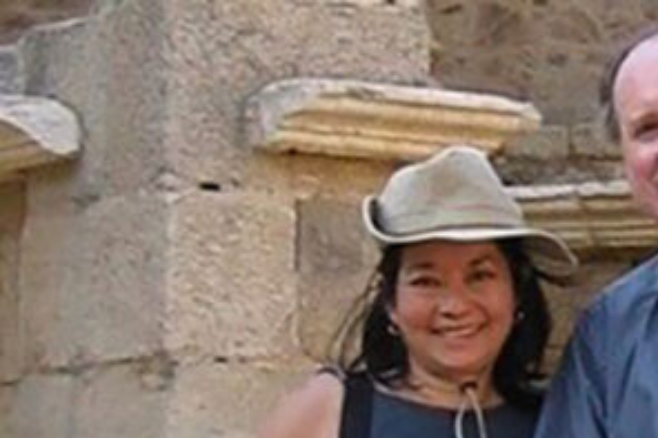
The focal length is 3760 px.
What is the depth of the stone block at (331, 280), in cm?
749.2
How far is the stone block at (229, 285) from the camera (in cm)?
741.0
